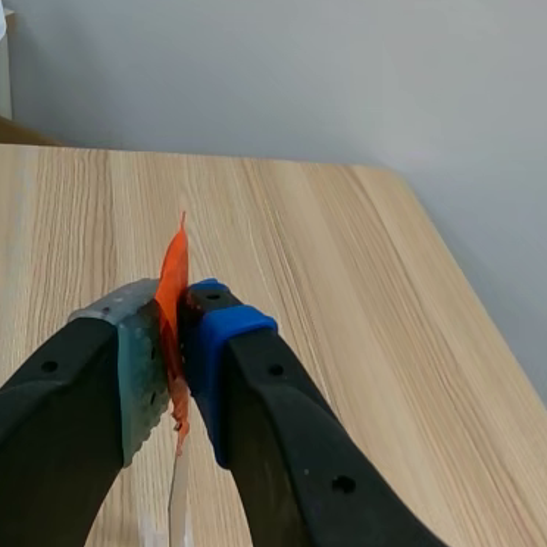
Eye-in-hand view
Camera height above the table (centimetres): 41.0
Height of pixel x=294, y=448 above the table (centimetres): 34.8
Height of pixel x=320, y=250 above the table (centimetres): 0.0
